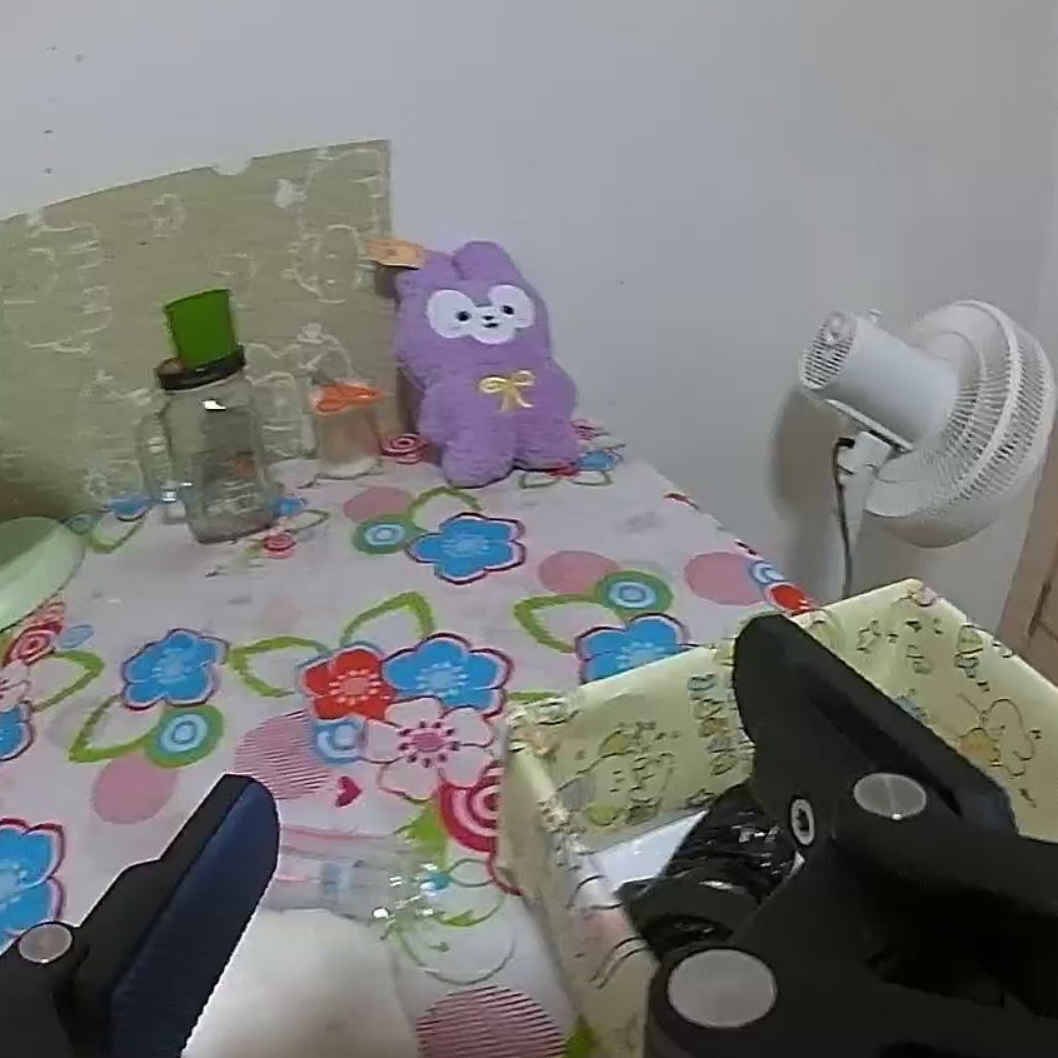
Q: In the camera image, is it false that the green lid isn't on the purple plush's right?
A: No.
Q: Were the photo reflected across its horizontal midline, where would the green lid end up, left or right?
A: Left.
